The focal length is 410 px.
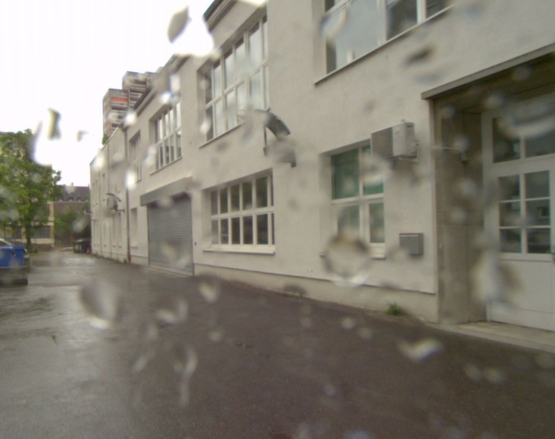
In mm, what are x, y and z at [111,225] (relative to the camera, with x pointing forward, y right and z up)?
(28907, -12410, -447)

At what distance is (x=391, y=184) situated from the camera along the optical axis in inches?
296

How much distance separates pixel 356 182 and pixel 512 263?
313 centimetres

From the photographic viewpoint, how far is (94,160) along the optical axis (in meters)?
35.7

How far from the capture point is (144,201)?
65.7ft

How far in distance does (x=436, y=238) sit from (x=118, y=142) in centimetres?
2420

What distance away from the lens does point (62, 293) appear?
442 inches

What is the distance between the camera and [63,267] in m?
22.4

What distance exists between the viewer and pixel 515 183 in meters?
6.78

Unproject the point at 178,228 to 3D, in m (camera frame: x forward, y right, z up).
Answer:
(16.71, -4.20, -0.38)

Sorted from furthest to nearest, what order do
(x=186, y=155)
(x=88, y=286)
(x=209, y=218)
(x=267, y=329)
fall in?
(x=186, y=155) > (x=209, y=218) > (x=88, y=286) > (x=267, y=329)

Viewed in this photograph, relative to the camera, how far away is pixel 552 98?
6164mm

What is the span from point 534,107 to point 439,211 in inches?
69.6

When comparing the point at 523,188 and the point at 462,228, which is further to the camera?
the point at 523,188

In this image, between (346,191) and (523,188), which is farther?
(346,191)

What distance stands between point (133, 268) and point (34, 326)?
13.5m

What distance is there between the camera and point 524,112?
6.70 m

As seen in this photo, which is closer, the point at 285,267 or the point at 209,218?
the point at 285,267

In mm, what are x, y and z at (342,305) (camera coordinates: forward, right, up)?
(8534, 1179, -1711)

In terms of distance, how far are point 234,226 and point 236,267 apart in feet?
13.0

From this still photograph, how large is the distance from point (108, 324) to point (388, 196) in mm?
5578

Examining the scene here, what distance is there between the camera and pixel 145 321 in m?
7.69

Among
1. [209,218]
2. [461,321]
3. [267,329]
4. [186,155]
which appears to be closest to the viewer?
[461,321]
